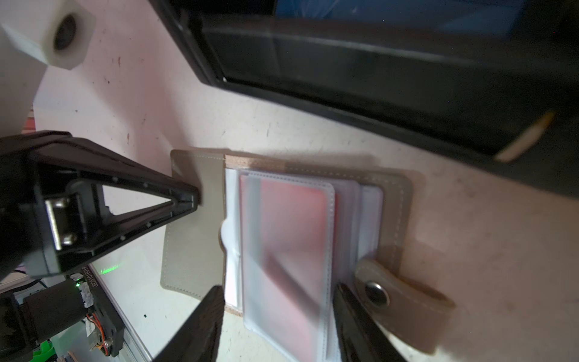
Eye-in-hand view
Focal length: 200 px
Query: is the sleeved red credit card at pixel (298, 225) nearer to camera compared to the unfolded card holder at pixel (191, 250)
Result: yep
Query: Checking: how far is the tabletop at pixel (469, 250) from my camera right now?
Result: 7.8 cm
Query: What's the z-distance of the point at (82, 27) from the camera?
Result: 10.8 cm
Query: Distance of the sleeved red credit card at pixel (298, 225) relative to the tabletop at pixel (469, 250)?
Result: 6.8 cm
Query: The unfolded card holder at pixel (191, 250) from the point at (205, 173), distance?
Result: 6.3 cm
